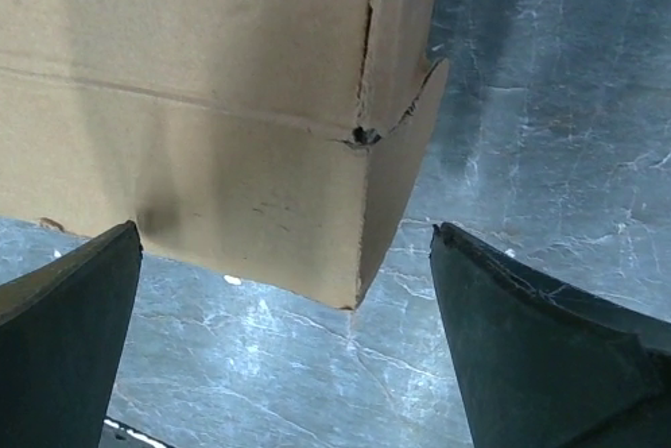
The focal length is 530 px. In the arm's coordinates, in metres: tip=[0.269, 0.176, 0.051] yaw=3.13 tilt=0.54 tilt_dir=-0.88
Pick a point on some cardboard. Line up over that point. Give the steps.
Cardboard: at (171, 41)
Going straight down, the gripper lands at: (283, 236)
Offset right in the image ≈ -0.018 m
Offset up in the image ≈ 0.058 m
Image right, in the arm's axes = (cos(yaw), sin(yaw)) = (cos(3.13), sin(3.13)) = (-1.000, 0.012)
Image up, in the arm's axes = (-sin(yaw), cos(yaw)) = (-0.012, -1.000)
Move = offset right * image right + offset up * image up = -0.018 * (-1.000, 0.012) + 0.058 * (-0.012, -1.000) = (0.017, -0.058) m
Target = tip + move = (0.269, 0.176) + (0.017, -0.058) = (0.286, 0.118) m
Length of the move = sqrt(0.017^2 + (-0.058)^2) = 0.060 m
Lined up already (within 0.02 m)? 0.060 >= 0.02, so no
